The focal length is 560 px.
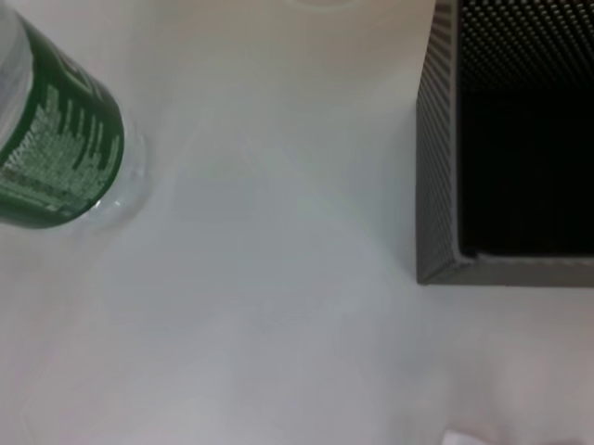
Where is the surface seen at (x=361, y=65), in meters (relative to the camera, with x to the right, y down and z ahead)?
(0.022, -0.061, 0.218)

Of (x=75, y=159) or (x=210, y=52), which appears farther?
(x=210, y=52)

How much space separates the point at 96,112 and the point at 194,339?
3.43 inches

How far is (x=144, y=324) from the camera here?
21.1cm

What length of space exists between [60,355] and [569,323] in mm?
183

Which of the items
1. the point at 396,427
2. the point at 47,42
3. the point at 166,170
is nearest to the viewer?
the point at 47,42

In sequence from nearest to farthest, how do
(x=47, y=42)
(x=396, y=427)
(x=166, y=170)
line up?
(x=47, y=42), (x=396, y=427), (x=166, y=170)

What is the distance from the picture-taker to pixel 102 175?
18.5 cm

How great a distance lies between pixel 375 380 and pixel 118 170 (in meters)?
0.115

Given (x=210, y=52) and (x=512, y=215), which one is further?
(x=210, y=52)

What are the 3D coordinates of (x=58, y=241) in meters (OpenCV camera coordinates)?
(-0.096, 0.007, 0.221)

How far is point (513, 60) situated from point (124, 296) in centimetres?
15.9

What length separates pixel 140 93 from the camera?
227mm

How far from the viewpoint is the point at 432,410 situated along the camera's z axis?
0.193 meters

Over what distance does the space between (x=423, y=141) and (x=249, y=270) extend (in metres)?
0.081

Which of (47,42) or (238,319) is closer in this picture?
(47,42)

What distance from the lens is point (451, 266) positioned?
11.2 centimetres

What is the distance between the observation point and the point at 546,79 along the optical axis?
0.629 ft

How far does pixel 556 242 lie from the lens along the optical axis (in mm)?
196

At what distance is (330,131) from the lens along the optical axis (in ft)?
0.706

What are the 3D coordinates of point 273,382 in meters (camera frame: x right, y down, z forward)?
(-0.011, 0.057, 0.202)

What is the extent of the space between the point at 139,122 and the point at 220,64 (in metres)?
0.040

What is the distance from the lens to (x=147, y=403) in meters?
0.206
